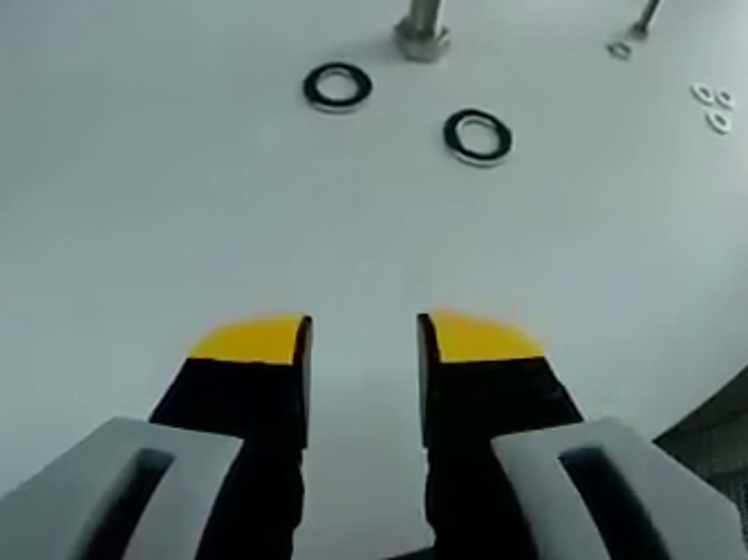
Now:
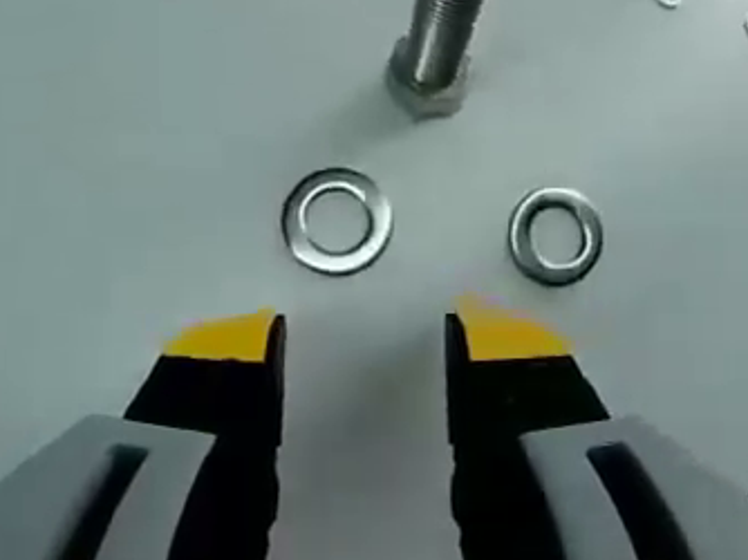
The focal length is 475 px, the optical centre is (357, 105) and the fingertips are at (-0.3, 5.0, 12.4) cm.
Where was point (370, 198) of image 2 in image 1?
[364, 83]
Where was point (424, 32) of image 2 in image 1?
out of view
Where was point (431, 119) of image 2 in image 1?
[417, 62]
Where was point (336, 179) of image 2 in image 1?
[345, 70]
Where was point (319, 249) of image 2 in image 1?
[323, 100]
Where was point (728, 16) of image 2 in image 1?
[677, 78]
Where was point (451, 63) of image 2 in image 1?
[431, 15]
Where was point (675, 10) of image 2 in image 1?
[627, 61]
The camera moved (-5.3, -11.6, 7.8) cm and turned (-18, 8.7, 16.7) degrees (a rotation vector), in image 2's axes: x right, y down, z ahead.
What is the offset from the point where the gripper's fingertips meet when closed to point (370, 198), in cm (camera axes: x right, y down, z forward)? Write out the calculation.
Same point in image 1: (364, 83)
Lens distortion: small
With the camera's turn undone = (364, 83) rotated by (18, -8.7, -16.7) degrees = (260, -63)
Shift in y = -63 − 198 = -261 px
Pixels from centre = -63 − 105 = -168 px
Depth = (focal length × move down − pixels from centre × move ahead) ÷ shift = (475 × (-11.6) − (-168) × 7.8) ÷ (-261) = (-5510 − (-1310.4)) ÷ (-261) = -4199.6 ÷ (-261) = 16.1 cm
Right of the camera = (x − centre x) × depth ÷ focal length = (370 − 357) × 16.1 ÷ 475 = 0.4 cm
Down from the camera = (y − centre y) × depth ÷ focal length = (198 − 105) × 16.1 ÷ 475 = 3.2 cm
Offset = (right, down, depth) − fingertips = (0.4, 3.2, 16.1) − (-0.3, 5.0, 12.4) = (0.7, -1.8, 3.7) cm
Between the fingers? no
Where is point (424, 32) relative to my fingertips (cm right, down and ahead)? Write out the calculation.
Same point in image 1: out of view, so can't triangulate
Estimated depth ≈ 14.1 cm
Right of the camera = (x − centre x) × depth ÷ focal length = (424 − 357) × 14.1 ÷ 475 = 2.0 cm
Down from the camera = (y − centre y) × depth ÷ focal length = (32 − 105) × 14.1 ÷ 475 = -2.2 cm
Offset = (right, down, depth) − fingertips = (2.0, -2.2, 14.1) − (-0.3, 5.0, 12.4) = (2.3, -7.2, 1.7) cm
Between the fingers? no
